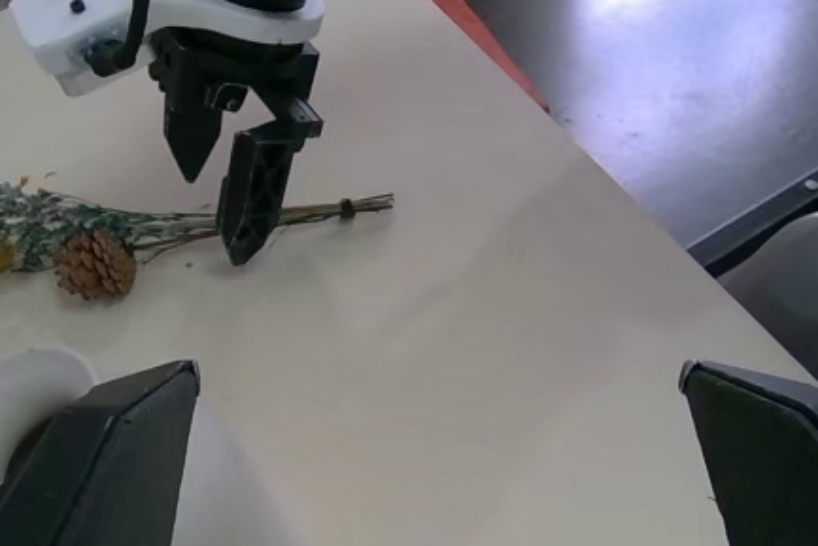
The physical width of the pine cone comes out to 4 centimeters.
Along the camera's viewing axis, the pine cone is 37 centimeters out.
